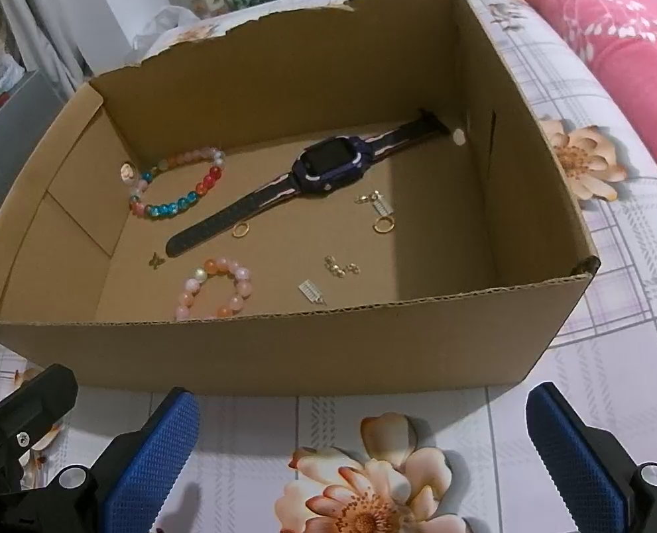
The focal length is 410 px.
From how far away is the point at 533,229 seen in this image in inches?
5.53

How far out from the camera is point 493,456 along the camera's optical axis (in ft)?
0.554

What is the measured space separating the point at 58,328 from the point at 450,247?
0.208m

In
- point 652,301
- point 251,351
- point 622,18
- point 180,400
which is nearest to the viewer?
point 180,400

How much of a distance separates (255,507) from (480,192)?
0.232 meters

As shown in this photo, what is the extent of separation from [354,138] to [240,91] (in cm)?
9.5

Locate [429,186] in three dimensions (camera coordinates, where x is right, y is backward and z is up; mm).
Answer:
(66, -264, 54)

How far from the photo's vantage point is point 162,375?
0.186 meters

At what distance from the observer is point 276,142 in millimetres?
325

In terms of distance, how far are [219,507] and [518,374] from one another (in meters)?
0.169

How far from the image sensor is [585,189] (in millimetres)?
220

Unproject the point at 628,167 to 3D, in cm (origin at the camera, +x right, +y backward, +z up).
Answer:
(19.7, -21.3, 6.9)

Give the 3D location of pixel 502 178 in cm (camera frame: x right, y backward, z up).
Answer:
(8.3, -18.2, 4.3)

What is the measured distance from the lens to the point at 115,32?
1404 mm

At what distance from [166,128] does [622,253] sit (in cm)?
35.1

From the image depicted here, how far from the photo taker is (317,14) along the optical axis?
0.235m

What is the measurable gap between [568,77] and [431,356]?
28.7 centimetres

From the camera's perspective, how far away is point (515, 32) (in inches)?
13.17

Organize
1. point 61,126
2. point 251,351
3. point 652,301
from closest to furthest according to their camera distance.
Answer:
point 251,351 → point 652,301 → point 61,126

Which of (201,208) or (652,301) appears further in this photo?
(201,208)

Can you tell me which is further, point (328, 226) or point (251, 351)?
point (328, 226)

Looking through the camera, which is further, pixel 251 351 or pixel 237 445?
pixel 237 445

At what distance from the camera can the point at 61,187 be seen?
0.256 metres
